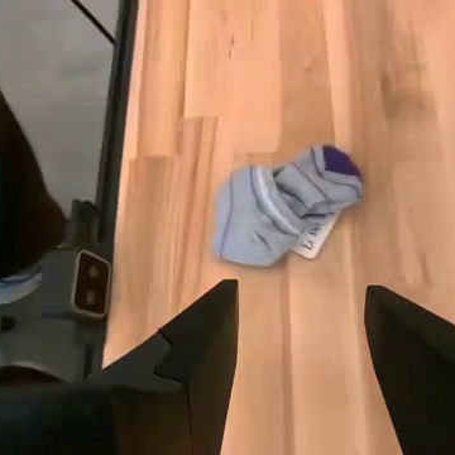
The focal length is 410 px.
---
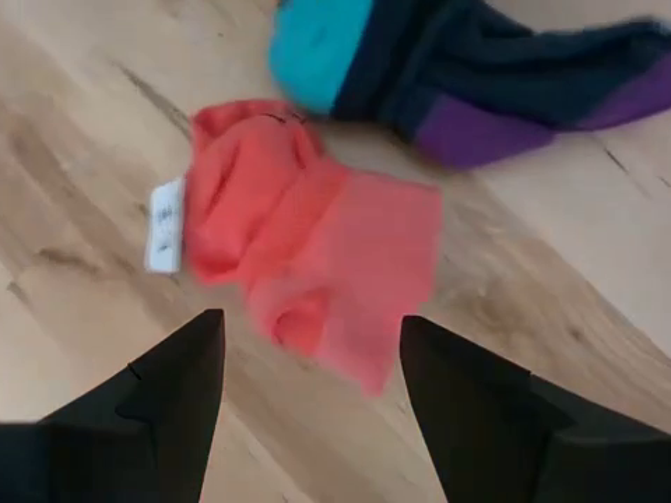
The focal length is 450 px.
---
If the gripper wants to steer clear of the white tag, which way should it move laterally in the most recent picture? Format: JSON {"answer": "right"}
